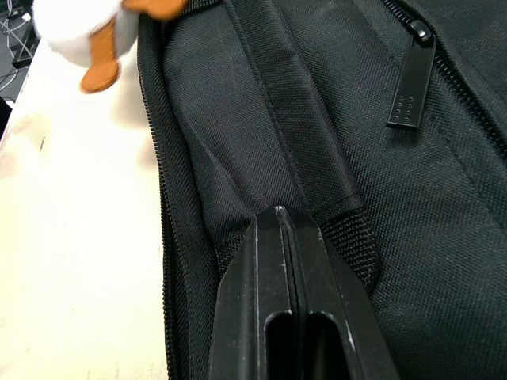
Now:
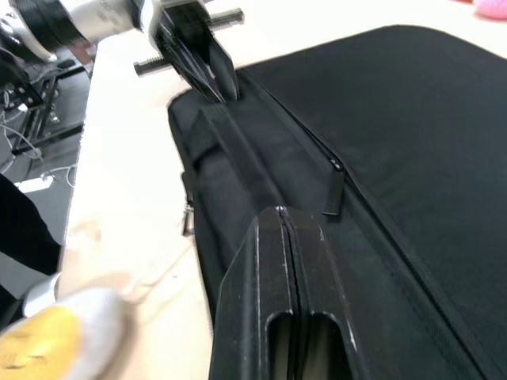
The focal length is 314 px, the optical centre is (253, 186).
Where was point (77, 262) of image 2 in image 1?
[7, 172]
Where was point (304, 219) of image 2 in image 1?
on the gripper
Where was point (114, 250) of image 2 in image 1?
[58, 160]
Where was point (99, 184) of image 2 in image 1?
[56, 74]
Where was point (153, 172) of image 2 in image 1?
[126, 60]
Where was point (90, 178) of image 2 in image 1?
[46, 66]
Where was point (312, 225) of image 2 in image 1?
on the gripper
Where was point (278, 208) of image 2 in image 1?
on the gripper
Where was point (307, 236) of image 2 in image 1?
on the gripper
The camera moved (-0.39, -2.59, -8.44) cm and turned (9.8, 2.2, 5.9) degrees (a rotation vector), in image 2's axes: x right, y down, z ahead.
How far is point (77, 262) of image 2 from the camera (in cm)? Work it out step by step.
Match in image 1: (7, 172)
Lens distortion: small
Corrected for the turn = (7, 172) rotated by (-9.8, -2.2, -5.9) degrees = (-14, 254)
Shift in x = -14 − 77 = -91 px
Pixels from centre = -14 − 253 = -267 px
Depth = (focal length × move right − pixels from centre × move ahead) / shift = (314 × (-0.39) − (-267) × (-8.44)) / (-91) = (-122.46 − 2253.48) / (-91) = -2375.94 / (-91) = 26.1 cm
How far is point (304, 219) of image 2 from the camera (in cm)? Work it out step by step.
Match in image 1: it moves with the camera, so can't triangulate
Estimated depth ≈ 8.3 cm
